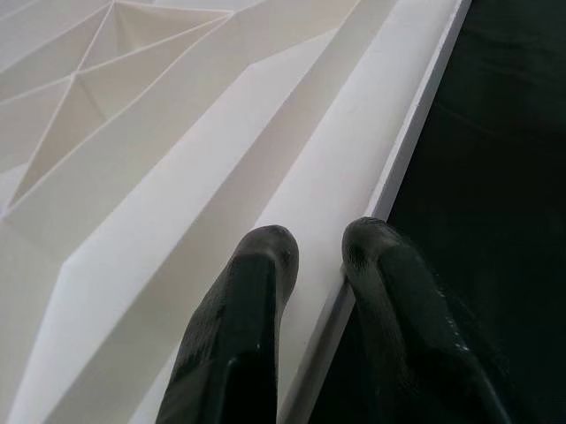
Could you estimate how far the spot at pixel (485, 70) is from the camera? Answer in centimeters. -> 19.8 cm.
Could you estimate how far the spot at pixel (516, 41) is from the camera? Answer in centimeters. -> 21.6 cm.
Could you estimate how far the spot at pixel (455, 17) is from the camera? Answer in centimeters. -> 20.7 cm.
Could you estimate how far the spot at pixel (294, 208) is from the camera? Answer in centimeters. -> 13.9 cm.
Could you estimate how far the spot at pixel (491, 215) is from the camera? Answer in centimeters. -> 14.1 cm.
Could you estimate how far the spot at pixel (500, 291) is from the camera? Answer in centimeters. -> 12.1 cm.
